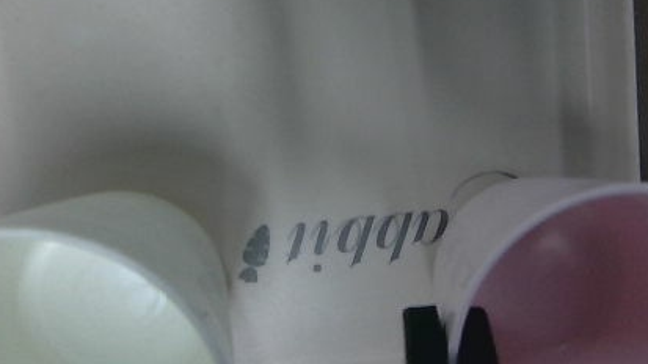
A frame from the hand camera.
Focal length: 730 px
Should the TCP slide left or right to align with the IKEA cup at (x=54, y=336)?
left
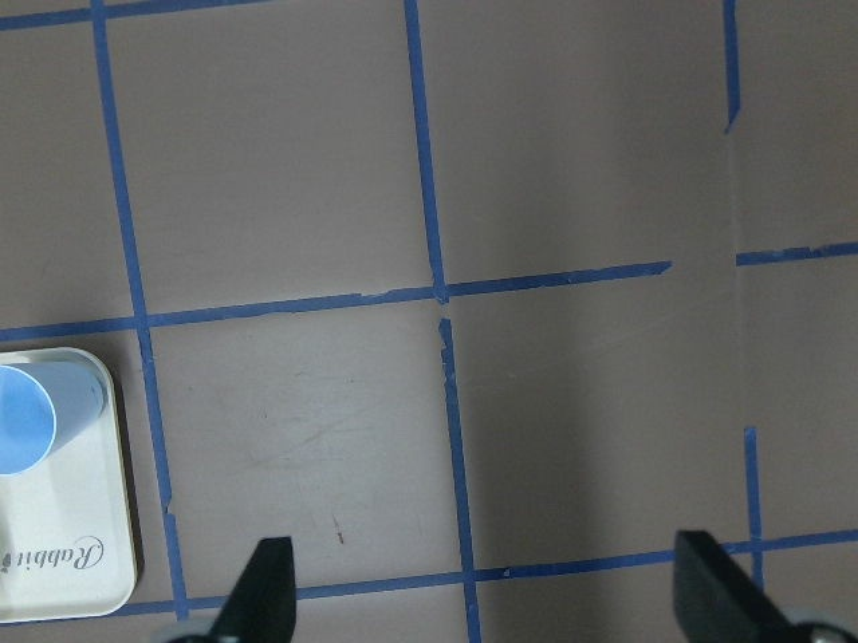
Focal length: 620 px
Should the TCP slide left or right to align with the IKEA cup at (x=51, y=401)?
left
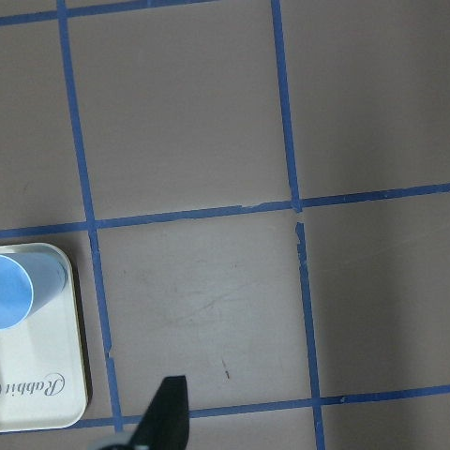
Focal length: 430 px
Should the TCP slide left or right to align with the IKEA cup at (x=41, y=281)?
left
